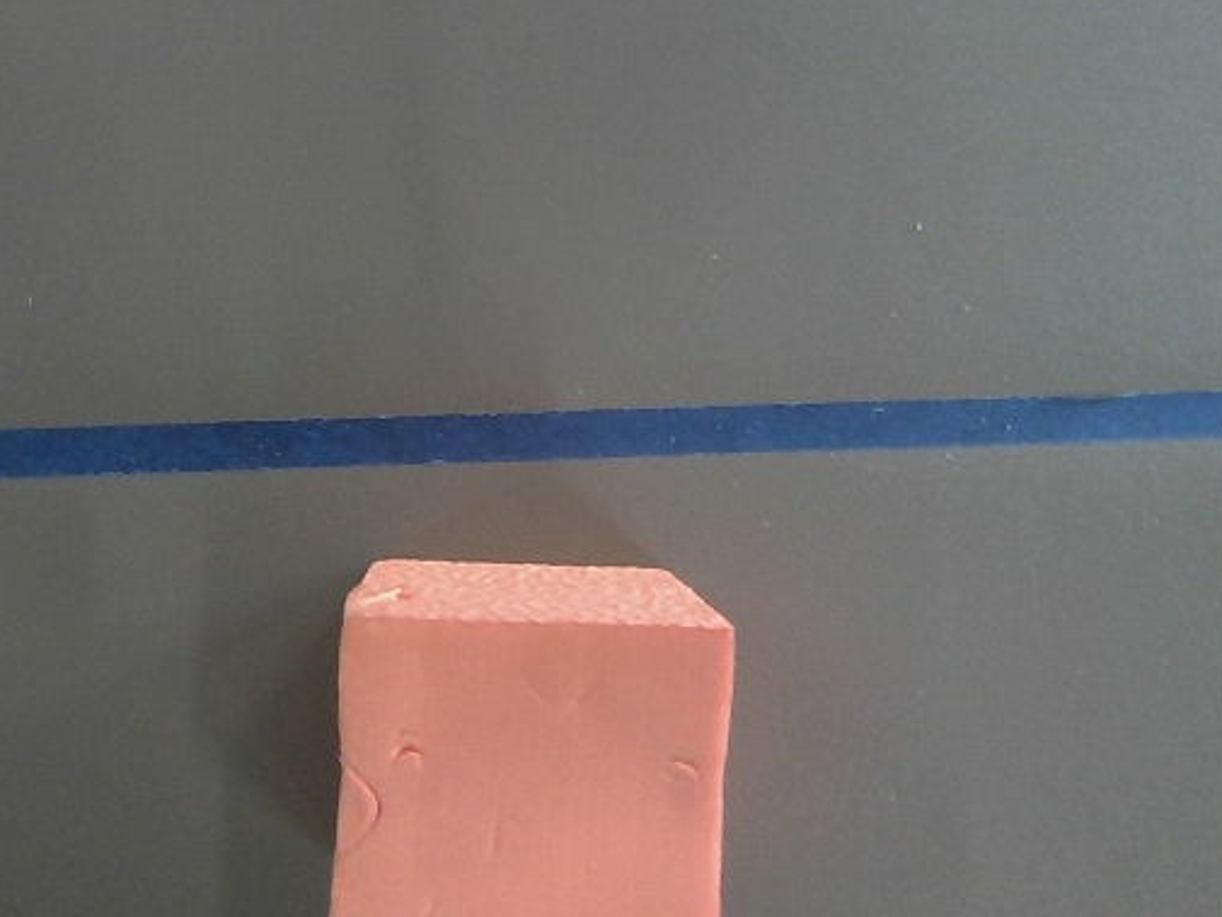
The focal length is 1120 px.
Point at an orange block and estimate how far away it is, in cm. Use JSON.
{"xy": [533, 712], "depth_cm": 16.8}
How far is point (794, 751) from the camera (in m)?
0.22
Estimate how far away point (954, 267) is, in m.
0.23
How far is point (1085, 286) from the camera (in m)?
0.23
